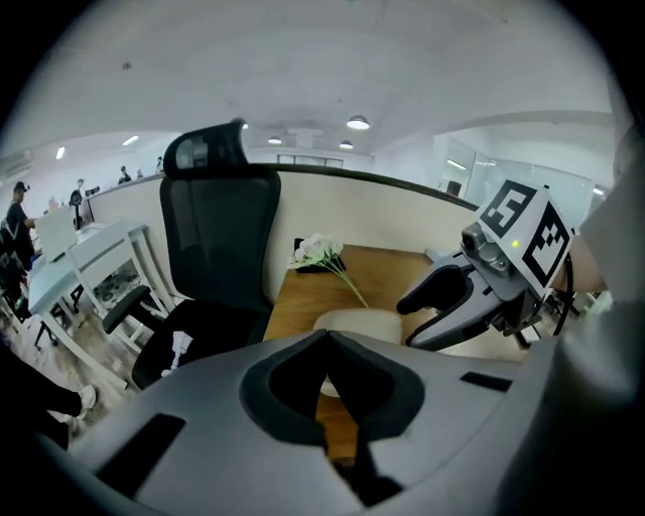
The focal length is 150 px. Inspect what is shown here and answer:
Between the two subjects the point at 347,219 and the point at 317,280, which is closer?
the point at 317,280

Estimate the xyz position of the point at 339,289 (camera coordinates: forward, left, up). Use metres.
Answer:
(0.387, -0.037, -0.087)

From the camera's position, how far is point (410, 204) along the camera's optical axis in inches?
21.28

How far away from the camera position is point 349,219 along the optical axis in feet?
1.89

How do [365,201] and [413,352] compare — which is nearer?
[413,352]

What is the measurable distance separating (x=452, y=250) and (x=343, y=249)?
1.848 feet

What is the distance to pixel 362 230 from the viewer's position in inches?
23.40

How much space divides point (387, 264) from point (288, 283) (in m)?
0.35

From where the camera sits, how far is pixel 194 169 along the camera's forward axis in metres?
0.38

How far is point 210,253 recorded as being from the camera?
483 mm

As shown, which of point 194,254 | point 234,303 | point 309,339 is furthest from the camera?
point 234,303

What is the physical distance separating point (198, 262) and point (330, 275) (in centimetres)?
51.4

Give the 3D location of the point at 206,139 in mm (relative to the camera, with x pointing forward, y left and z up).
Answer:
(334, 375, 369)

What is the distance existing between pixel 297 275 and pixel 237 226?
10.49 inches

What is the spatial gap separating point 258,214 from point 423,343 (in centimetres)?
49.8

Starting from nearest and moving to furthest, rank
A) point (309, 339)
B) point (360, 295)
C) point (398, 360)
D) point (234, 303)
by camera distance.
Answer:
point (398, 360)
point (309, 339)
point (360, 295)
point (234, 303)

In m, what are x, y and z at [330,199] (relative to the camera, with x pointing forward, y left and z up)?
(0.544, -0.019, 0.212)

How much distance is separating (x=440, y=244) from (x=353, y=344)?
0.76 meters

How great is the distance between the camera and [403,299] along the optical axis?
0.19 meters

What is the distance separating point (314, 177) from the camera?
511 mm

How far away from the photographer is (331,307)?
1.099 ft

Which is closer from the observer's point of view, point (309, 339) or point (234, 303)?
point (309, 339)

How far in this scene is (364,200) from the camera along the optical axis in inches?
21.34
